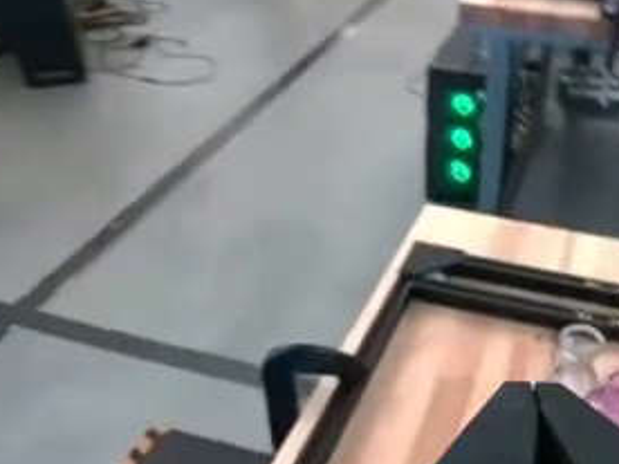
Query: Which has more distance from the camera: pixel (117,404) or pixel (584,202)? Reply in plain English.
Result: Pixel (584,202) is further away.
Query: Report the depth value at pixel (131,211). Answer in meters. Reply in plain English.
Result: Depth: 2.68 m.
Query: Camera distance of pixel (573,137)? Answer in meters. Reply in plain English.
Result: Estimated at 2.65 m.
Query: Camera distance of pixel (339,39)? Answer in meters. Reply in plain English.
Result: Its depth is about 3.95 m.
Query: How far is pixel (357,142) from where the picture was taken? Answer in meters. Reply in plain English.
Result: It's roughly 2.99 m from the lens.
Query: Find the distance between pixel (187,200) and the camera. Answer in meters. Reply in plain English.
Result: 2.71 m or so.
